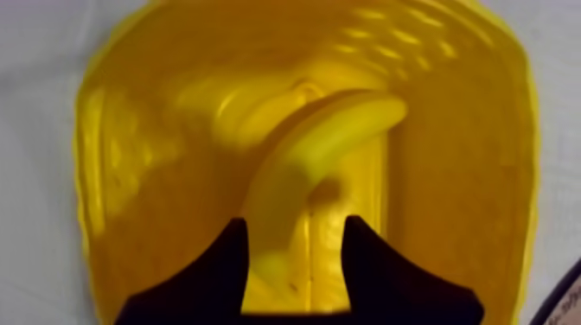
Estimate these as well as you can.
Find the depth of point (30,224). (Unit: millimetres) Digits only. 234
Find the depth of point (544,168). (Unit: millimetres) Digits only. 225
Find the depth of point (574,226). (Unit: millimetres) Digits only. 226
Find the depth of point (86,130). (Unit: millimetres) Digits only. 118
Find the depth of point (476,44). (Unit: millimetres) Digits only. 120
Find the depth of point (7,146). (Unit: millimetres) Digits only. 231
